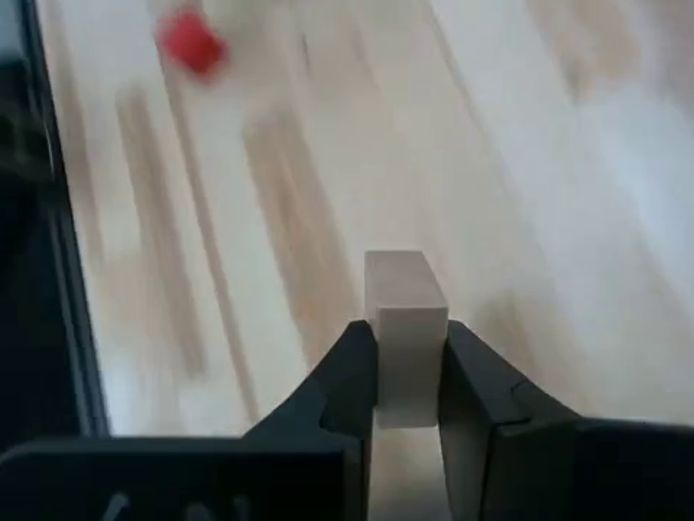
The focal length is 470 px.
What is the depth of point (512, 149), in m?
0.234
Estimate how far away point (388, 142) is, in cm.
25.8
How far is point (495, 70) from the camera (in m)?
0.243
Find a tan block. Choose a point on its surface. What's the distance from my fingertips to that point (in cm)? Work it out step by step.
Where the fingertips would meet: pixel (393, 344), depth ≈ 10.9 cm
Tan block: pixel (404, 326), depth ≈ 9.0 cm
Ahead = object depth - fingertip depth = 9.0 - 10.9 = -1.9 cm
Right of the fingertips ≈ 0.0 cm
Down from the fingertips ≈ -0.7 cm
Total distance = sqrt(ahead^2 + right^2 + down^2) = sqrt((-1.9)^2 + 0.0^2 + (-0.7)^2) = 2.0 cm
